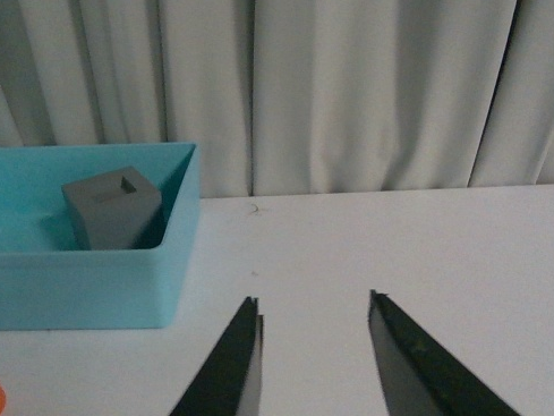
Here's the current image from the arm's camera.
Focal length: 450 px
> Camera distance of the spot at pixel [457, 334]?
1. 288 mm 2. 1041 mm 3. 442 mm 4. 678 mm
3
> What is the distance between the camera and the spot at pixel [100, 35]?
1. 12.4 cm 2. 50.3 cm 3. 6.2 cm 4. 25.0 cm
2
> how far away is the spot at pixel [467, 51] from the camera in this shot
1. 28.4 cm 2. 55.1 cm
2
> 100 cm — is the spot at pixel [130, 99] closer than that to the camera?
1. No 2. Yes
2
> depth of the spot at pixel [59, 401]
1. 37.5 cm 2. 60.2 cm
1
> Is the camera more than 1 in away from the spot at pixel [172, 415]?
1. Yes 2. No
1
